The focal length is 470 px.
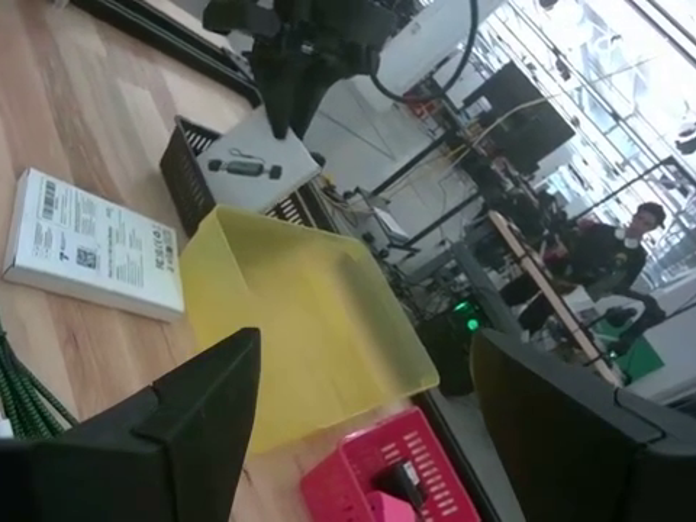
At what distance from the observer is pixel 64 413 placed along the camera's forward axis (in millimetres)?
236

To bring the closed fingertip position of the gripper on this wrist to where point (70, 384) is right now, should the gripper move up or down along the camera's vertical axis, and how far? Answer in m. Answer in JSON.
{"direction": "down", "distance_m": 0.051}

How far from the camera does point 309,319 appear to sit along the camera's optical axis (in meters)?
0.503

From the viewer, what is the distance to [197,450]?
0.067 metres

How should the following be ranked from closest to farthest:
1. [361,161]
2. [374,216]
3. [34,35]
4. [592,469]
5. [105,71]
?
[592,469] → [34,35] → [105,71] → [374,216] → [361,161]

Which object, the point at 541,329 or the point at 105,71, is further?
the point at 541,329

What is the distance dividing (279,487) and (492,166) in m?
2.822

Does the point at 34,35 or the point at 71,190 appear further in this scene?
the point at 34,35

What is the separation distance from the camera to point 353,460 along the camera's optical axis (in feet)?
1.335

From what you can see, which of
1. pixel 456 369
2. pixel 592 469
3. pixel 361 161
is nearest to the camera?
pixel 592 469

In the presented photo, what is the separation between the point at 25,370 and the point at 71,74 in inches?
12.34

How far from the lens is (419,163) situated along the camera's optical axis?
342.2 cm

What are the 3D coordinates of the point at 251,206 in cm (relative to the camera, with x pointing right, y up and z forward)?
(-9.0, 5.1, 43.7)

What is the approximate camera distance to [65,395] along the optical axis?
0.825 feet

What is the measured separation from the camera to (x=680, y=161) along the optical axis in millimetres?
3220

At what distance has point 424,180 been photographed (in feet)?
11.372

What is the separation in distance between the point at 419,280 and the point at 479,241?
50.6 cm

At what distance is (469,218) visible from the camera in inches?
129.48

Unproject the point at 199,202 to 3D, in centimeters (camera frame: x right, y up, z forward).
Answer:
(-13.1, 5.2, 40.9)

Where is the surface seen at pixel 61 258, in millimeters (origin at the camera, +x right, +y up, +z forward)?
(-176, 1, 279)

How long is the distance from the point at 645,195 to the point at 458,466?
3.346 metres

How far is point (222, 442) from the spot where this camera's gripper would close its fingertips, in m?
0.043

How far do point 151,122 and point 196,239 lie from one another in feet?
0.656

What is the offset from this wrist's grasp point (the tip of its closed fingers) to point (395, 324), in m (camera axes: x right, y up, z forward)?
(0.048, -0.052, 0.427)

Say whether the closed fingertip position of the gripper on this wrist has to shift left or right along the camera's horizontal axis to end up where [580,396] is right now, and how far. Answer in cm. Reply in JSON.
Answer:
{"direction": "right", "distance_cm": 3.0}

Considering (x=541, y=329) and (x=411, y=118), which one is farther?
(x=411, y=118)

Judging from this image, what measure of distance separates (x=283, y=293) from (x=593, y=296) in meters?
2.746
